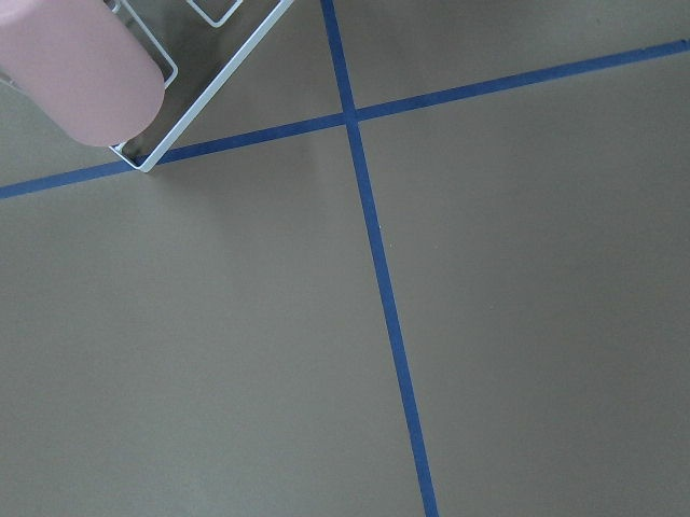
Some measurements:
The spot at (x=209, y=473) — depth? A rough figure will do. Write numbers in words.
Four hundred millimetres.
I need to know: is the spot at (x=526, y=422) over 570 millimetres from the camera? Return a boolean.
False
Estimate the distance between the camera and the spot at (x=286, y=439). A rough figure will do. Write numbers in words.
Three hundred ninety-eight millimetres.
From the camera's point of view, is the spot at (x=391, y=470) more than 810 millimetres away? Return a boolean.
False
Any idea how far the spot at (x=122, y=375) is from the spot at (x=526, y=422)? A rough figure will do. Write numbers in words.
Three hundred twenty-four millimetres.
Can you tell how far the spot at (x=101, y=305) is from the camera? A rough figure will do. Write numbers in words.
Four hundred six millimetres.
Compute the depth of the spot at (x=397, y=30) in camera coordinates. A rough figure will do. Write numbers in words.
Three hundred ninety-eight millimetres.
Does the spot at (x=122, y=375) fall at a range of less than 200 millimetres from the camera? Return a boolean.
False
